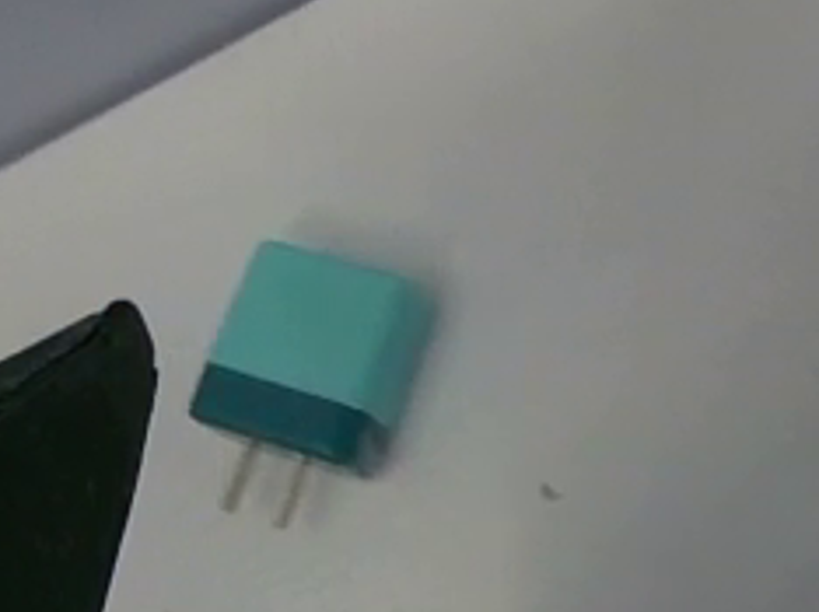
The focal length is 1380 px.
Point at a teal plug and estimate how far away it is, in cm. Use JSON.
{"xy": [320, 344], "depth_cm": 30.3}
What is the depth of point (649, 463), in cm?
31.2
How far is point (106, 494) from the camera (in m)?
0.137
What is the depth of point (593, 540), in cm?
30.8
